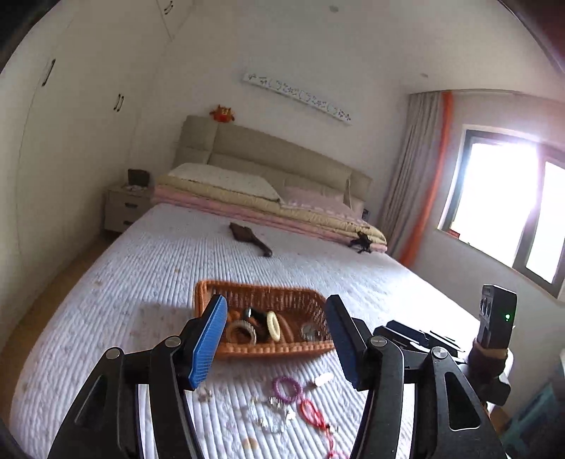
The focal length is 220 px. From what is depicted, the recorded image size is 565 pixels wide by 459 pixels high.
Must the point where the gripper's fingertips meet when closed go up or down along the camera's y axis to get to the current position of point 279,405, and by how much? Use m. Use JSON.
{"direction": "down", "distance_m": 0.205}

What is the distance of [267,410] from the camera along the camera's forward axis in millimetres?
244

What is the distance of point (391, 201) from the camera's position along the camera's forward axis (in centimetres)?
227.1

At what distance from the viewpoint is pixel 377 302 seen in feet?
2.338

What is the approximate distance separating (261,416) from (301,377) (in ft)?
0.368

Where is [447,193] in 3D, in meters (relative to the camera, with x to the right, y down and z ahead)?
(1.707, -0.486, 1.666)

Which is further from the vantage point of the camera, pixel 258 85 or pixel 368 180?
pixel 368 180

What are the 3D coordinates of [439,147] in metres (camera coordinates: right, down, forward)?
(1.718, -1.005, 1.698)

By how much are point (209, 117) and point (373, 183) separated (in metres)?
1.849

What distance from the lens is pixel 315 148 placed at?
6.434 ft

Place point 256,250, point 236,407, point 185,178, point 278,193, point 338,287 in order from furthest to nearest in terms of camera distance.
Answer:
point 278,193 > point 185,178 > point 256,250 > point 338,287 > point 236,407

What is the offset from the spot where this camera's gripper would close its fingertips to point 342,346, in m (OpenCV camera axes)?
(0.028, 0.010, -0.047)

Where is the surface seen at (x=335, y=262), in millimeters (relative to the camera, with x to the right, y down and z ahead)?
(278, 98, 1030)

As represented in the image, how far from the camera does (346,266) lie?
101.9 cm

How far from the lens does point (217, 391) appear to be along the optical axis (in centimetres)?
25.3

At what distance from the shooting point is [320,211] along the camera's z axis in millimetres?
1448

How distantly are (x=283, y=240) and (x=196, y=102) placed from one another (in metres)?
1.483

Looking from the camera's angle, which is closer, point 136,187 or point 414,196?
point 136,187

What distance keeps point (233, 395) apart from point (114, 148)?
1.811m

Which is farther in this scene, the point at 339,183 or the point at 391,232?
the point at 391,232

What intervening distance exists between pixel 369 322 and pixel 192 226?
0.757 meters

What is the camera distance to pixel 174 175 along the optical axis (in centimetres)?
109.8

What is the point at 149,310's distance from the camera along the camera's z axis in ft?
1.150

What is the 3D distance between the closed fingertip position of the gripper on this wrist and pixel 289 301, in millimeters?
373

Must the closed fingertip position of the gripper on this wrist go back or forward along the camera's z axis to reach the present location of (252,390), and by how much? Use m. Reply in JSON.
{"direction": "forward", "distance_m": 0.142}

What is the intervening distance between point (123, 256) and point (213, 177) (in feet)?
2.842

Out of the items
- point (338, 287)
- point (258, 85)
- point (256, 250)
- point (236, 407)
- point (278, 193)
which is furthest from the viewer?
point (258, 85)
